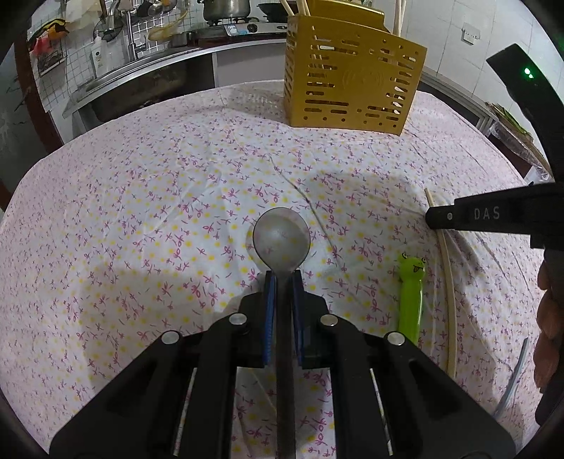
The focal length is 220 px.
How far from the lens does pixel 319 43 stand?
152 mm

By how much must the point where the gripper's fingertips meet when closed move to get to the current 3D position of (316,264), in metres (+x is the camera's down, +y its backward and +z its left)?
(-0.011, -0.002, -0.022)

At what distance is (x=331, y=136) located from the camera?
0.221 m

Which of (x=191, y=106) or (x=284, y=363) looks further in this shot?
(x=191, y=106)

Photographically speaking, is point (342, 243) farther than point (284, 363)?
Yes

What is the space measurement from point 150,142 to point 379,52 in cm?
27.1

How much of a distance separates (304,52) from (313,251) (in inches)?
7.26

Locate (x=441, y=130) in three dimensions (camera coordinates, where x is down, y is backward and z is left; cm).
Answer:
(-16.3, -27.4, -27.6)

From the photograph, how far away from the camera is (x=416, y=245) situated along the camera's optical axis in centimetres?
14.4

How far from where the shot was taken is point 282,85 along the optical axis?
1.011 feet

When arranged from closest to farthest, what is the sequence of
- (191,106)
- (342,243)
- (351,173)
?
(342,243), (351,173), (191,106)

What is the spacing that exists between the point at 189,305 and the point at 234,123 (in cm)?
20.1

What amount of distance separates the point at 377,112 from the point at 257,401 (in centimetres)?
29.2

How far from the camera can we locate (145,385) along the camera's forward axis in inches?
1.71

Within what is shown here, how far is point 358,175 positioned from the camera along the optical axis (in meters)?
0.184

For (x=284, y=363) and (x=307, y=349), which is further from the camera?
(x=284, y=363)

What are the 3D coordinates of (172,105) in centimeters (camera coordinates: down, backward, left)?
(-18.2, -26.4, 16.4)

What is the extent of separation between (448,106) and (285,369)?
66.2 centimetres

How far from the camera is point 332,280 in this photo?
127 mm

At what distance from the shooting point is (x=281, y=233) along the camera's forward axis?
0.139 m

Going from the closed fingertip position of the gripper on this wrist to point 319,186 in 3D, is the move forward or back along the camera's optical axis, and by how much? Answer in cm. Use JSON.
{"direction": "forward", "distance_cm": 4.1}

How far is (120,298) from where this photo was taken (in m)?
0.108

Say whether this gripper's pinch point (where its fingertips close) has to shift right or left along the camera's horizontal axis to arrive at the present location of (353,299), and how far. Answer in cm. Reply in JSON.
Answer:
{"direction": "right", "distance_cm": 4.3}

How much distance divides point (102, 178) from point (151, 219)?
0.107 m

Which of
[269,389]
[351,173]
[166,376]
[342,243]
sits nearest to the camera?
[166,376]

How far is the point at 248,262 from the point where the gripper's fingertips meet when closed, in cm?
2.3

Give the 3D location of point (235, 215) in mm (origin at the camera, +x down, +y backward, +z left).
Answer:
(-7, -151, 32)
